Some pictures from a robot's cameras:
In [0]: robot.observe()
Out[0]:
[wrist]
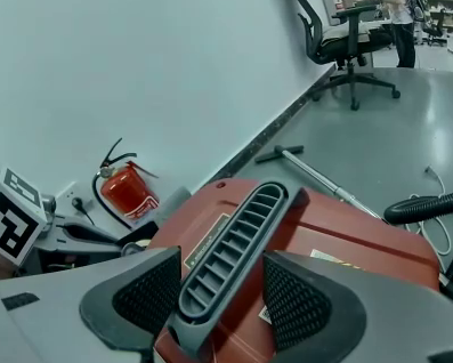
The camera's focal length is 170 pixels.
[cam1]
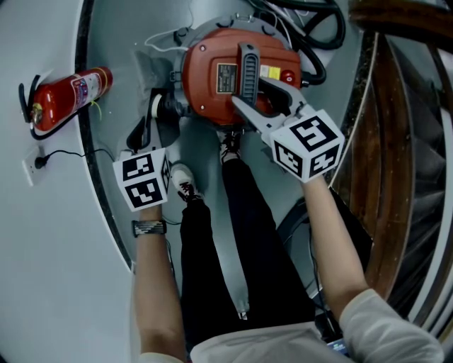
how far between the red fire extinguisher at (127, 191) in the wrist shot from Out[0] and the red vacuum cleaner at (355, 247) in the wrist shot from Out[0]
0.523 meters

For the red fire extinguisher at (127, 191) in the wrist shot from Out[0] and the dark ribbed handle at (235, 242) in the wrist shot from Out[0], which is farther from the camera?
the red fire extinguisher

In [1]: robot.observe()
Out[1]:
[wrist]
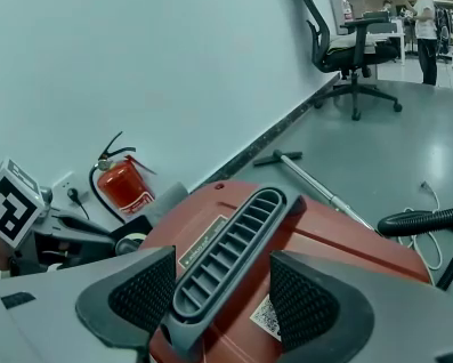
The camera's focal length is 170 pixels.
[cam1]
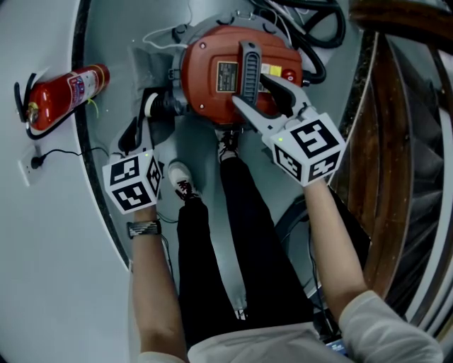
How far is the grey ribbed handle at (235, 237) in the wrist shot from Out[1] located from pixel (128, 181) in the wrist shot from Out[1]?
0.463 meters

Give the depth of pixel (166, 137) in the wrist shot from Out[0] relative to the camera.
0.624 meters

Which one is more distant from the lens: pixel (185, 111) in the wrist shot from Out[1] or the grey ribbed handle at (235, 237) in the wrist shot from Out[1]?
pixel (185, 111) in the wrist shot from Out[1]

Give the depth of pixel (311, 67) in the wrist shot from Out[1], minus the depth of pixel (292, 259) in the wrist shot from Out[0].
1.106 meters

